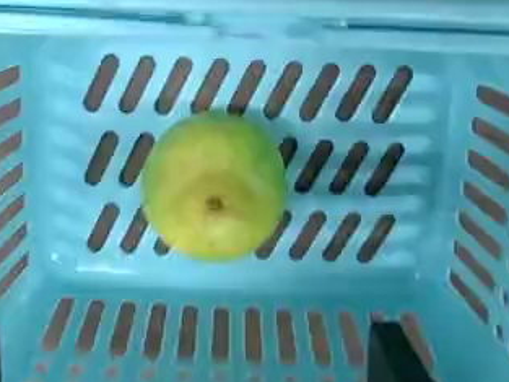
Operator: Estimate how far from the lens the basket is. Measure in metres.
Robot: 0.193 m
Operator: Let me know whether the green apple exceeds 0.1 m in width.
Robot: No
